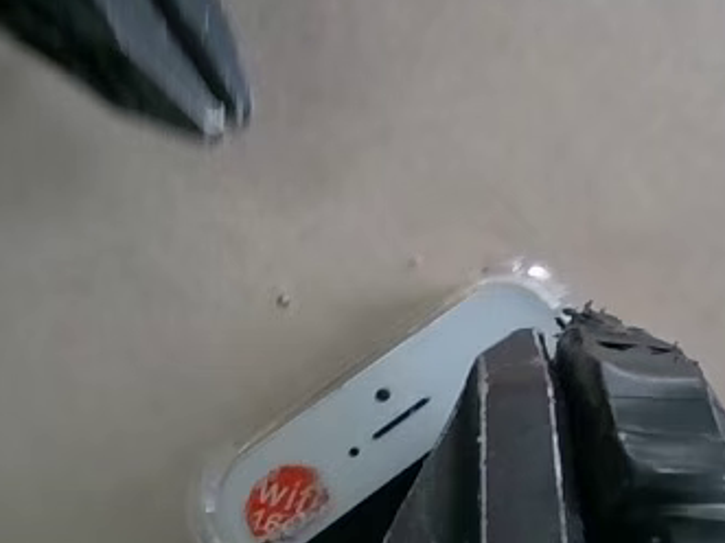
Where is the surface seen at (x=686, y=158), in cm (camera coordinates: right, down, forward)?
(5.2, -1.8, 13.4)

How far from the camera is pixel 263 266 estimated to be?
13.4 centimetres

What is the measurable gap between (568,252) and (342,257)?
0.113 feet

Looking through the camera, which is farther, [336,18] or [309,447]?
[336,18]

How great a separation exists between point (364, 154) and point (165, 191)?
32 millimetres

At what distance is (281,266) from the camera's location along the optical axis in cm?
13.4

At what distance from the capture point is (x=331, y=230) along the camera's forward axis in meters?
0.136

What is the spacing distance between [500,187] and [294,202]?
33mm

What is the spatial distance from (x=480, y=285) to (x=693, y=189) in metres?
0.038

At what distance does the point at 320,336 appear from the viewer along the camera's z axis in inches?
5.02

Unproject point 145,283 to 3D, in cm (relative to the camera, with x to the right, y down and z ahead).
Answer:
(-3.2, 0.2, 13.5)

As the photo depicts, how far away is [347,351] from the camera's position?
0.126 metres

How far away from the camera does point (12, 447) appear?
0.126 metres

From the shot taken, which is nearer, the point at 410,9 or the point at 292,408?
the point at 292,408

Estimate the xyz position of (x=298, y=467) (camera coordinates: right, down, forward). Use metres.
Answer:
(-0.008, 0.026, 0.117)

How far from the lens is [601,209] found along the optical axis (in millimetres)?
132

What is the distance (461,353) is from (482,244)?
0.066ft

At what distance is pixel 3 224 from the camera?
0.477ft

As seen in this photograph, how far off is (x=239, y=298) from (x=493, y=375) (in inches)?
2.35

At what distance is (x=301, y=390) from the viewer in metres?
0.124

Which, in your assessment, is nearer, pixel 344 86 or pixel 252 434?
pixel 252 434
